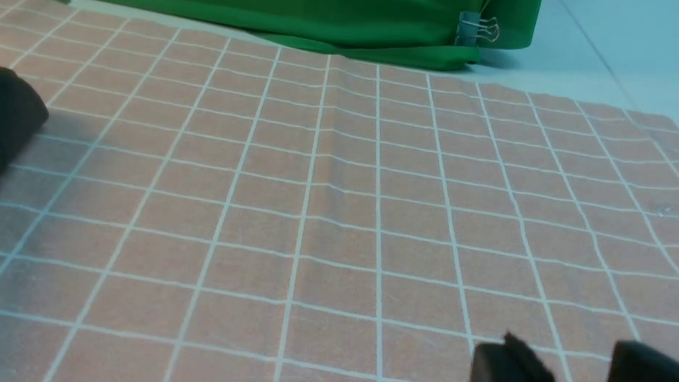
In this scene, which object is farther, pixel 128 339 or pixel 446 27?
pixel 446 27

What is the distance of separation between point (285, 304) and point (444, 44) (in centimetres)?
40.4

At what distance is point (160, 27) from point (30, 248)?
323 mm

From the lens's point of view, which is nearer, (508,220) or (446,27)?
(508,220)

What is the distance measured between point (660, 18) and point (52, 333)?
877 millimetres

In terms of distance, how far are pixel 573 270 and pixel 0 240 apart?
0.331 metres

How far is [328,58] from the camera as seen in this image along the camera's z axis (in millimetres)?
622

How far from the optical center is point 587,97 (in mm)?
643

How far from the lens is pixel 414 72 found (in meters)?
0.633

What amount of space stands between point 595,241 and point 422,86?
227mm

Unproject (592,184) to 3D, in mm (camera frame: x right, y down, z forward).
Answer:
(190, -5, 507)

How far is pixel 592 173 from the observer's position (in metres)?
0.520

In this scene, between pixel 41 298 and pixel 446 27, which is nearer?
pixel 41 298

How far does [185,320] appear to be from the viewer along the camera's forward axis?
32.1cm

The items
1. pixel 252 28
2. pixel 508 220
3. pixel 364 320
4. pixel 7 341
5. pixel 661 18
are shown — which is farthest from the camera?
pixel 661 18

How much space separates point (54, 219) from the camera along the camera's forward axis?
363 millimetres

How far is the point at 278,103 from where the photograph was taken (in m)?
0.529

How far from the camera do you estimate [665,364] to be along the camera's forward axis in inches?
4.30

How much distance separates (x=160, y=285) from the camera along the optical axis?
33.8 centimetres

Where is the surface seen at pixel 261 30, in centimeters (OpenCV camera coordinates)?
(-7.6, -15.6, 64.5)

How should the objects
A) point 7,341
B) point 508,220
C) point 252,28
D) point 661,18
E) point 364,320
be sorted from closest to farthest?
point 7,341, point 364,320, point 508,220, point 252,28, point 661,18

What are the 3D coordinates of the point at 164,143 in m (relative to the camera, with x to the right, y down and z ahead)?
(-0.121, -0.033, 0.450)

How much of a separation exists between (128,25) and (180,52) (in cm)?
6.7
